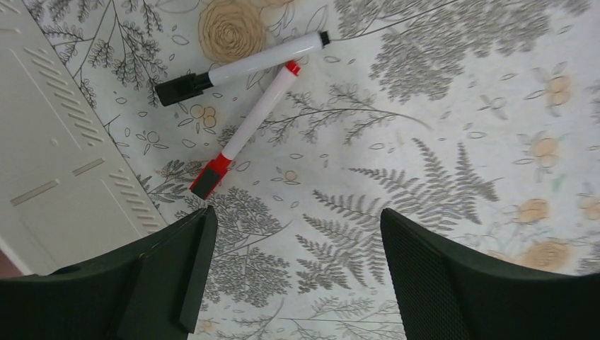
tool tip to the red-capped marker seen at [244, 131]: 7cm
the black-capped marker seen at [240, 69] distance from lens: 17cm
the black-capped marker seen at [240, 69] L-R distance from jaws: 3cm to the left
